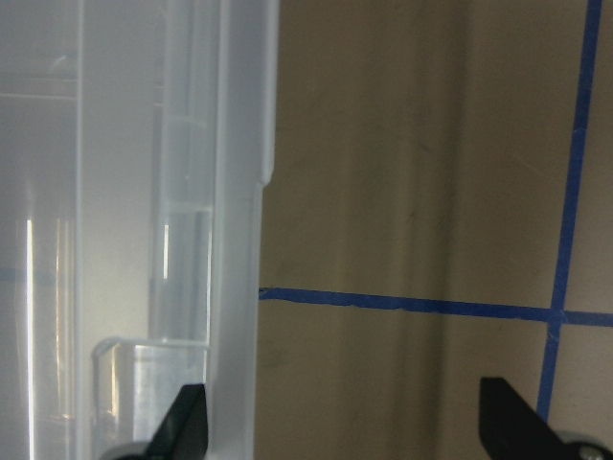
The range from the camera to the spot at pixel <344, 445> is 0.336 meters.
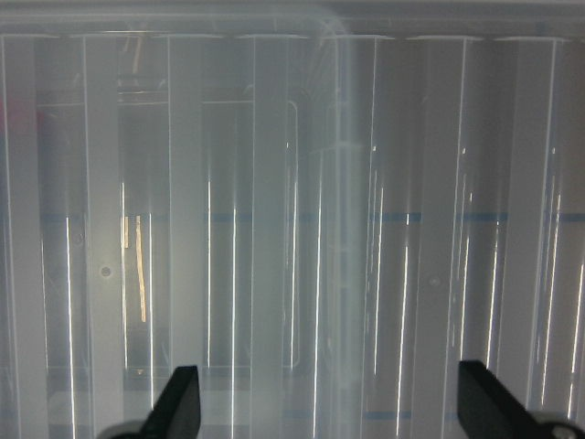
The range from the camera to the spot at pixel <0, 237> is 0.490 meters.
